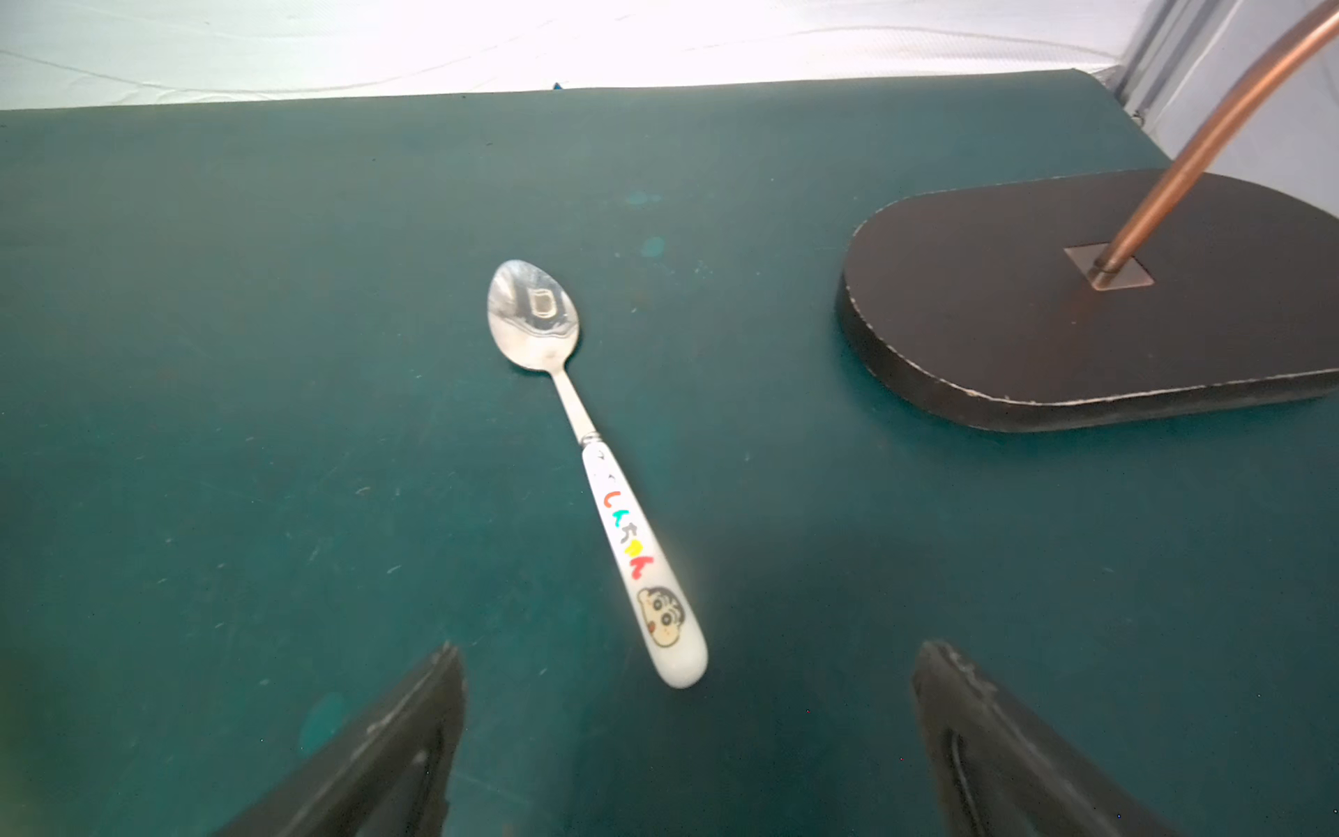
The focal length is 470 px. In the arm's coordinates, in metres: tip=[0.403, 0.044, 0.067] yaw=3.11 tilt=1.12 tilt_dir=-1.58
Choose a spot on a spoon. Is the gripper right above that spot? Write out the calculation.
Spoon: at (532, 319)
Going straight down, the gripper lands at: (679, 723)
Gap right in the image: about -0.071 m
Gap up in the image: about 0.153 m
Image right, in the arm's axes = (cos(yaw), sin(yaw)) = (cos(3.11), sin(3.11)) = (-1.000, 0.032)
Image up, in the arm's axes = (-sin(yaw), cos(yaw)) = (-0.032, -1.000)
Move = gap right * image right + gap up * image up = -0.071 * (-1.000, 0.032) + 0.153 * (-0.032, -1.000) = (0.066, -0.155) m
Target = tip + move = (0.403, 0.044) + (0.066, -0.155) = (0.469, -0.111) m
Distance to move = sqrt(0.066^2 + (-0.155)^2) = 0.168 m
Lined up (within 0.02 m)? 0.168 >= 0.02, so no
